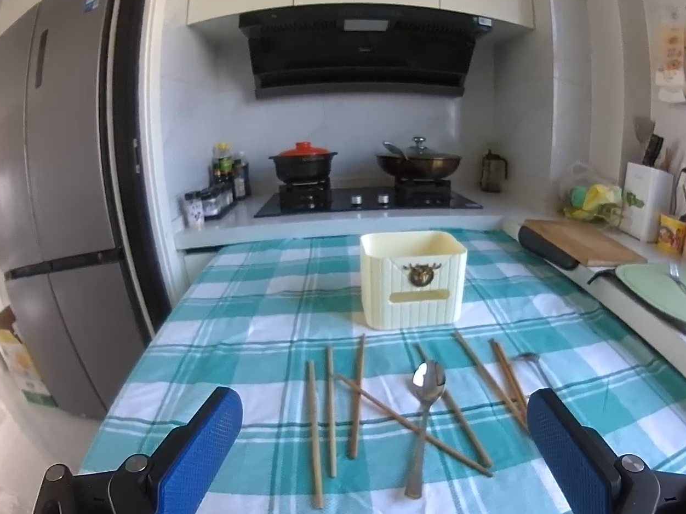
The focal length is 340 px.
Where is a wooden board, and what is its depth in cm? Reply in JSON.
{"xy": [588, 244], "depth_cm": 72.0}
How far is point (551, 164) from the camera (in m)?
1.03
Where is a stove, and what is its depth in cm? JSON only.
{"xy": [409, 194], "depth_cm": 116.2}
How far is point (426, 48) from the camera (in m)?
1.07
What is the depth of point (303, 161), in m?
1.06
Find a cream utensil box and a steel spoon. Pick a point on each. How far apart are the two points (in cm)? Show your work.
Cream utensil box: pixel (412, 271), depth ≈ 50.0 cm
Steel spoon: pixel (427, 385), depth ≈ 40.5 cm
Offset across the image ≈ 14.7 cm
Depth offset = 50.0 − 40.5 = 9.5 cm
Total distance = √(offset across the image² + depth offset²) = √(14.7² + 9.5²) = 17.5 cm
